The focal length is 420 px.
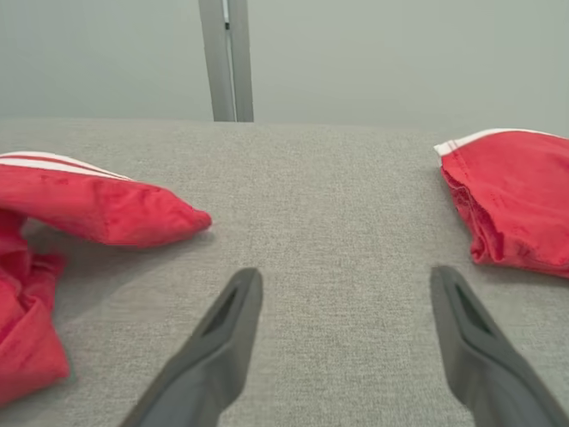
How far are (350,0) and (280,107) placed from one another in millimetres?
215

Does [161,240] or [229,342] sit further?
[161,240]

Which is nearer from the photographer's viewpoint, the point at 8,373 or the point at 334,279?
the point at 8,373

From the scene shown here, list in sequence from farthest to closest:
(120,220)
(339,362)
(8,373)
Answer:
(120,220), (339,362), (8,373)

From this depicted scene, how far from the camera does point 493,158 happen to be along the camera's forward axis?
31.6cm

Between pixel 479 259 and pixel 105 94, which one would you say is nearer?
pixel 479 259

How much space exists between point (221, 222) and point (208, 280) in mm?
56

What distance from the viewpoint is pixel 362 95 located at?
78.3 cm

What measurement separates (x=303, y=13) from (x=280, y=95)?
5.61 inches

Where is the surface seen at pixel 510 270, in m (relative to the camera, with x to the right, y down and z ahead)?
(0.145, 0.036, 0.259)

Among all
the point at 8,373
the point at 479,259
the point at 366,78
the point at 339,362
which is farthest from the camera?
the point at 366,78

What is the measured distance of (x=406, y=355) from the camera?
0.689 feet

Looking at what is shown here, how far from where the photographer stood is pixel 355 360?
0.209 m

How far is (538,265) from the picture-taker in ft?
0.789

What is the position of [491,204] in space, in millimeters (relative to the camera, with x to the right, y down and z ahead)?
(130, -6, 259)

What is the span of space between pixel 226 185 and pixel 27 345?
18.6 centimetres

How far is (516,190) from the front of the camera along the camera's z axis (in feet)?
0.917

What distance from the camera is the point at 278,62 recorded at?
2.507 feet

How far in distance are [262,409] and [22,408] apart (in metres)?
0.107

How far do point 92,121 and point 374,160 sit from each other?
30.1cm

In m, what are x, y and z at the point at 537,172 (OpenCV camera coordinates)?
(0.180, -0.030, 0.289)

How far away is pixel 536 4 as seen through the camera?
0.675 meters

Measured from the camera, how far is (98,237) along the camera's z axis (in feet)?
0.728
